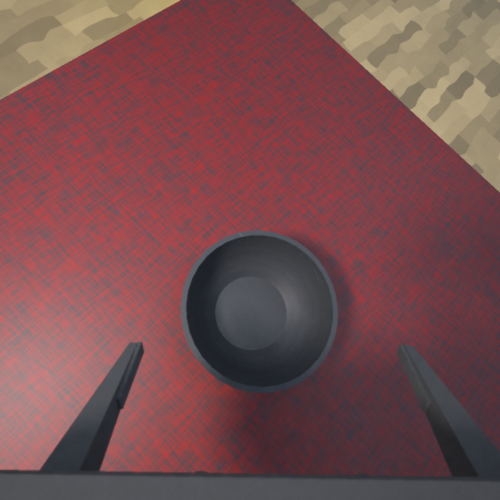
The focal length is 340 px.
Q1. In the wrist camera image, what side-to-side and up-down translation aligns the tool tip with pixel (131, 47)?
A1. 10.3 cm to the left, 9.9 cm up

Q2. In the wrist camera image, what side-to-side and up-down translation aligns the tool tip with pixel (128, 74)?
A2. 10.3 cm to the left, 8.1 cm up

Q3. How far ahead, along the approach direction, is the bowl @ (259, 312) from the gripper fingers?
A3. 8.0 cm

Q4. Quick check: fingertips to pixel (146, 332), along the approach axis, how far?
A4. 6.3 cm

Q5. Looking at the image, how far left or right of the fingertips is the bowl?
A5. 0.3 cm to the left

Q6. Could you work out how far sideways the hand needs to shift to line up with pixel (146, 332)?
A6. 7.2 cm to the left

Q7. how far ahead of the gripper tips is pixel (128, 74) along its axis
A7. 19.7 cm

